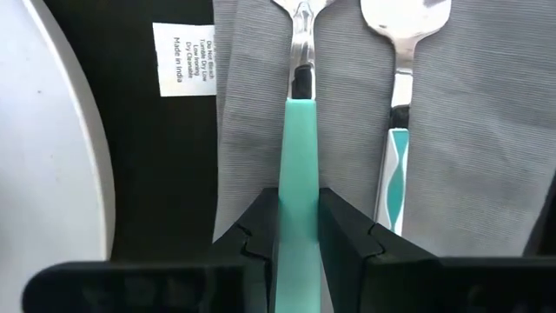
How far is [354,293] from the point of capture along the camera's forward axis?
0.065 m

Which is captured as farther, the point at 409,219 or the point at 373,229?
the point at 409,219

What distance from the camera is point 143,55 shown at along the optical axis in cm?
10.5

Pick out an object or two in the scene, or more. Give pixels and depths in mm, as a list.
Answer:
- white label (182, 59): 104 mm
- white plate (52, 149): 111 mm
- grey napkin (486, 130): 107 mm
- spoon (397, 113): 101 mm
- fork (298, 165): 96 mm

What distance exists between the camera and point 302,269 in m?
0.097

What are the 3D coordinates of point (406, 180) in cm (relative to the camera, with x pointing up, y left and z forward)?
(-1.0, -5.2, 11.2)

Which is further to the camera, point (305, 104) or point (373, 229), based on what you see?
point (305, 104)

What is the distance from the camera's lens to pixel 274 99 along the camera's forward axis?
0.104 m

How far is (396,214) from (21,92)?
152 mm

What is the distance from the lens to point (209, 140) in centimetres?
11.2

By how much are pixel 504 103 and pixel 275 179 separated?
0.091 meters

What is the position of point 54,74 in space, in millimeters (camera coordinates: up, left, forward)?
(30, 83, 104)

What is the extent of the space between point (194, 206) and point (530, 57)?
13.8 cm

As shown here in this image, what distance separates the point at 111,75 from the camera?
4.23 inches

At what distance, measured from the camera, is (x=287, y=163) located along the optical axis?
0.096 meters

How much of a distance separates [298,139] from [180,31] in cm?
5.8

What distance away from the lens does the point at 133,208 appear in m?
0.121
